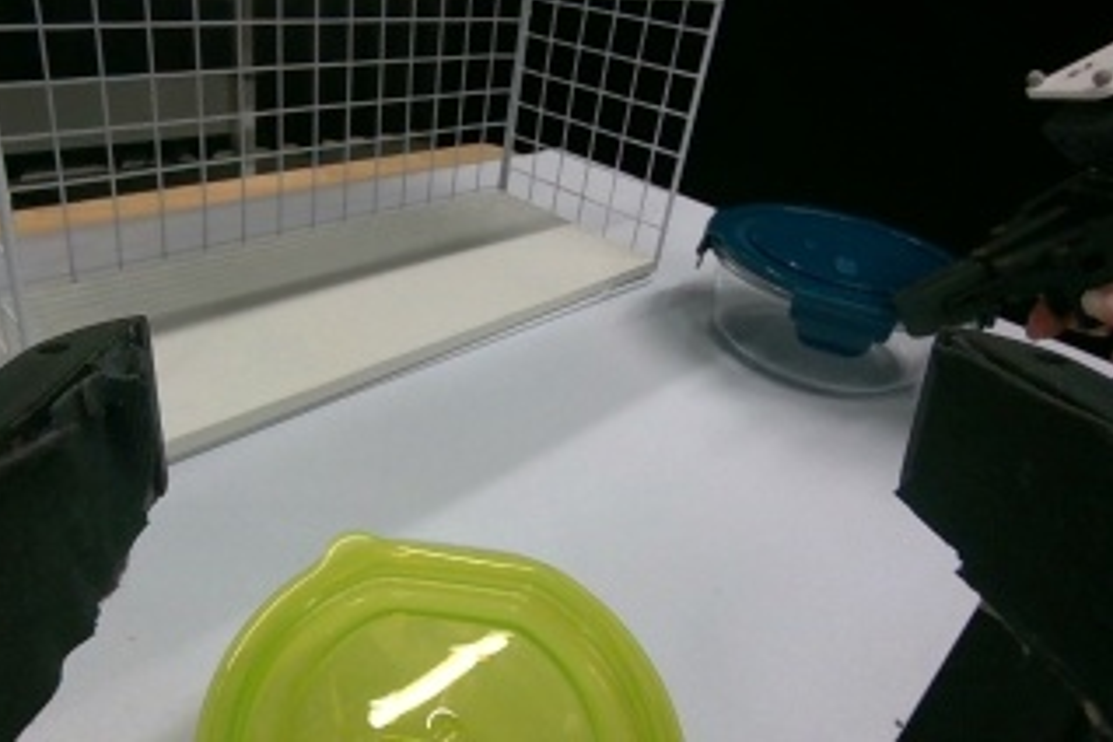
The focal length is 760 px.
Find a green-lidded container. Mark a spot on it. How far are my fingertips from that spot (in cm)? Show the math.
Where the fingertips would meet: at (526, 373), depth ≈ 11.4 cm
Green-lidded container: at (442, 649), depth ≈ 18.8 cm
Ahead = object depth − fingertip depth = 18.8 − 11.4 = 7.4 cm
Right of the fingertips ≈ -1.4 cm
Down from the fingertips ≈ 7.3 cm
Distance = √(ahead² + right² + down²) = √(7.4² + (-1.4)² + 7.3²) = 10.5 cm
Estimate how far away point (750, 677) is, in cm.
25.8
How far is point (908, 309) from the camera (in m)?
0.366
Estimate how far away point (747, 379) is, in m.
0.431
